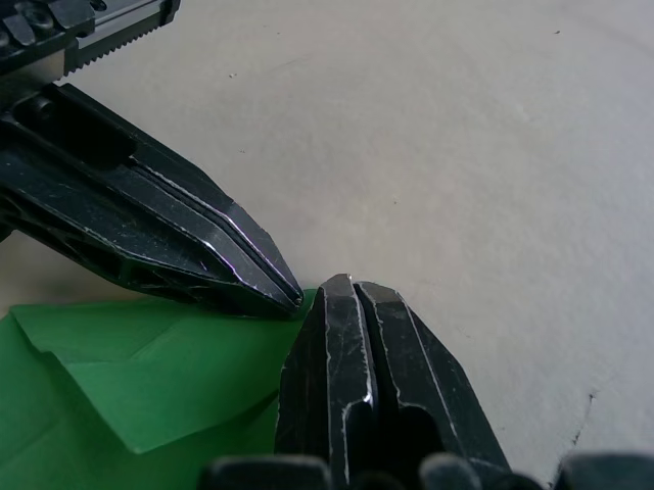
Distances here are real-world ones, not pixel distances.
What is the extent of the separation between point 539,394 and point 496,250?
0.129 ft

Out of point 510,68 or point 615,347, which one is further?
point 510,68

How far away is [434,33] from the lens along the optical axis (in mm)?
166

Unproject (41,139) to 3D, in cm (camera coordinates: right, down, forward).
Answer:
(-5.9, -2.1, 8.2)

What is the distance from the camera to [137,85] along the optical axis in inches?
6.11

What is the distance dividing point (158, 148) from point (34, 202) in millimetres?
29

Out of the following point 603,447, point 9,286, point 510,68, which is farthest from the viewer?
point 510,68

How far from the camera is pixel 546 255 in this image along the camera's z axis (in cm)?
11.2

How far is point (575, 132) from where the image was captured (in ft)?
0.44

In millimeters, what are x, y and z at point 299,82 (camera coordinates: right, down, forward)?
(-11, -62, 154)

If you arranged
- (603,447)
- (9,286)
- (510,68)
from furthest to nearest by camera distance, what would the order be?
1. (510,68)
2. (9,286)
3. (603,447)

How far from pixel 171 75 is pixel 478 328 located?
0.14 metres

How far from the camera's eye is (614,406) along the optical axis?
0.09 m

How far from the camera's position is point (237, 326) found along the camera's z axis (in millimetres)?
101

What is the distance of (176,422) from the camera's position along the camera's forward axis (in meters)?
0.09

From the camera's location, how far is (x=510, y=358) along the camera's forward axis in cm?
9.8

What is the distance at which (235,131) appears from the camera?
0.464ft

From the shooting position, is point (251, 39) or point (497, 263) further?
point (251, 39)

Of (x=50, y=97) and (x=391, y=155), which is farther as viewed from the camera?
(x=391, y=155)

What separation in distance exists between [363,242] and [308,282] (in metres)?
0.02

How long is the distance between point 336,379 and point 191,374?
48 mm

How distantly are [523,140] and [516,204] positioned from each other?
0.03 metres

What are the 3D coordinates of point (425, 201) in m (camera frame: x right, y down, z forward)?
(0.030, -0.012, 0.123)
